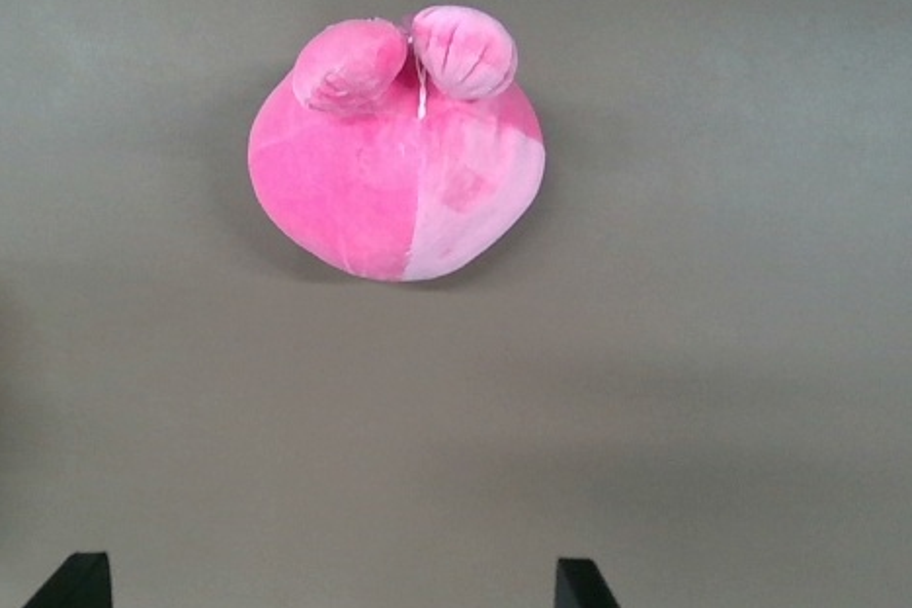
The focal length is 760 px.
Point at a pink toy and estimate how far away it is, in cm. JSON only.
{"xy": [397, 143], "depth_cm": 40.4}
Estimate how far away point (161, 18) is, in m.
0.53
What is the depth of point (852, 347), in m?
0.57
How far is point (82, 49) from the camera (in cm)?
53.0
